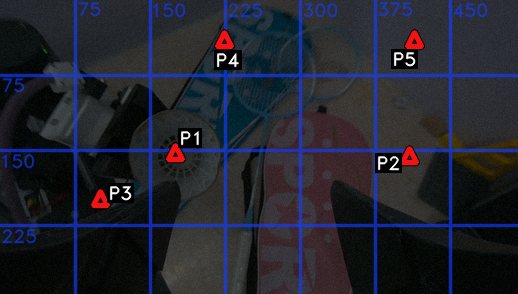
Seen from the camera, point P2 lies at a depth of 0.619 meters.
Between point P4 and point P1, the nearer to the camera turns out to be point P1.
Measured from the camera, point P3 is 0.538 meters away.
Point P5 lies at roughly 0.587 meters from the camera.
